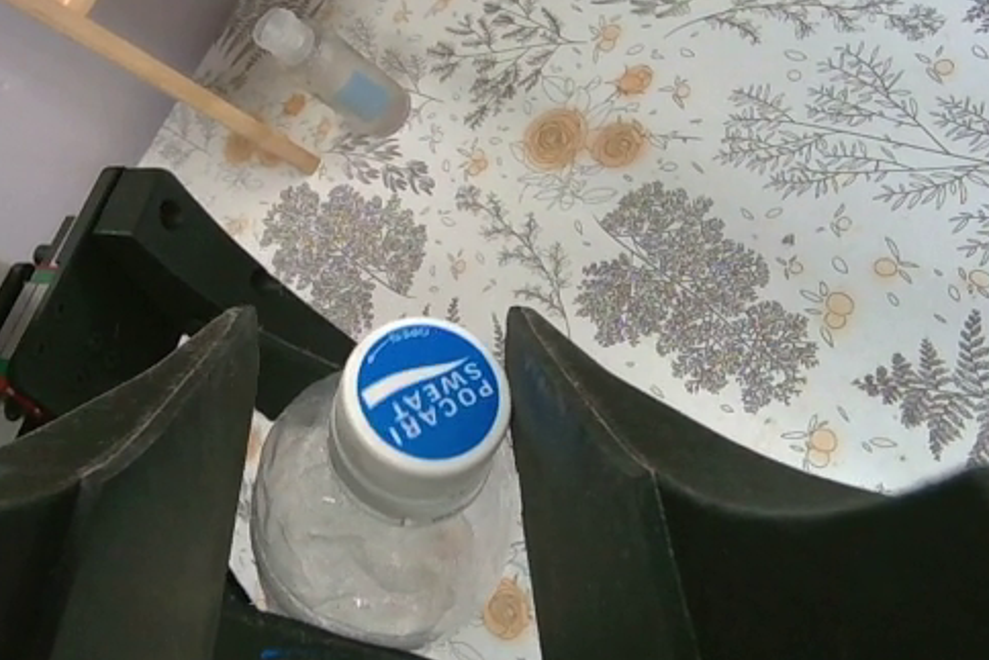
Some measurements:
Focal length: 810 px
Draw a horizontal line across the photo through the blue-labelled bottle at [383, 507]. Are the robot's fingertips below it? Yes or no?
no
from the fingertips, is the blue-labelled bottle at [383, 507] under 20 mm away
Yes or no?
no
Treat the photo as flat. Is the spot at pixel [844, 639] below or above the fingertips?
below
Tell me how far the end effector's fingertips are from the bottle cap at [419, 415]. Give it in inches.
approx. 0.8 in
